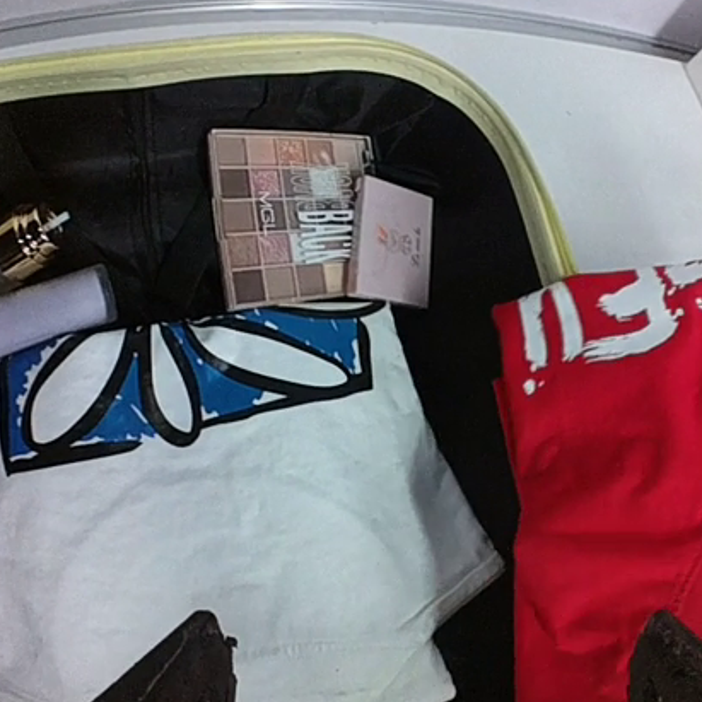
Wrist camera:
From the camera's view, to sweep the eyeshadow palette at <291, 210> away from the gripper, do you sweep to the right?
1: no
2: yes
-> 1
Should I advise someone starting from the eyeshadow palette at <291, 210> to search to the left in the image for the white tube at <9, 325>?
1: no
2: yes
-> 2
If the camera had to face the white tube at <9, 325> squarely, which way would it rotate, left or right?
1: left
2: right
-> 1
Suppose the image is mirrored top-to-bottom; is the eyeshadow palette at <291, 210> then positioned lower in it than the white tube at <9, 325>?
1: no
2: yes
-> 2
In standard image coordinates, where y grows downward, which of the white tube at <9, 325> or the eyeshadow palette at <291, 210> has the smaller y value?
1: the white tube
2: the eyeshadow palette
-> 2
